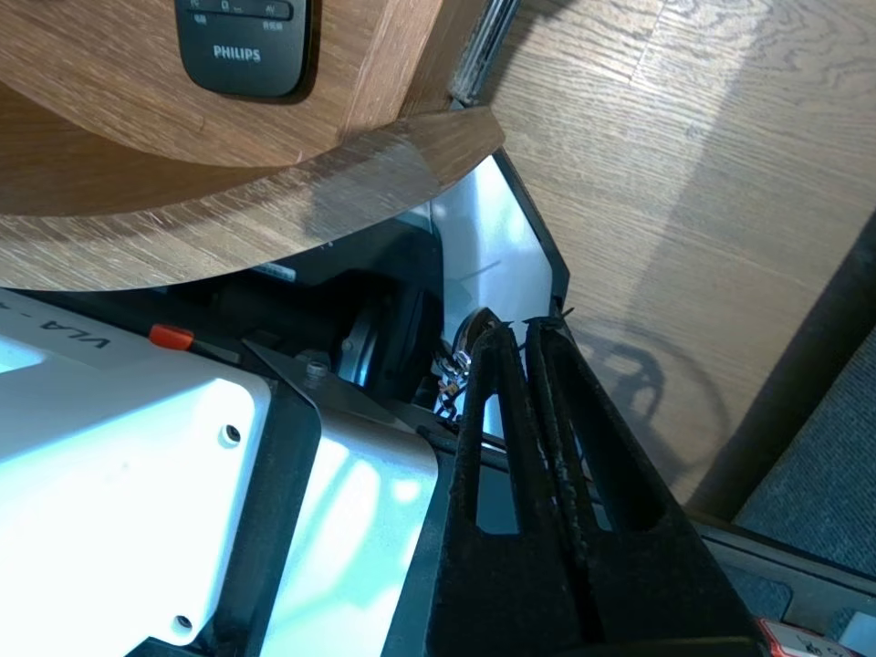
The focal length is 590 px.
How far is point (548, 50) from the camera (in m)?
0.679
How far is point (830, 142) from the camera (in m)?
0.654
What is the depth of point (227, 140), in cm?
23.2
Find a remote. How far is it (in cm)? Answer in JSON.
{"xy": [242, 35], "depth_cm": 19.7}
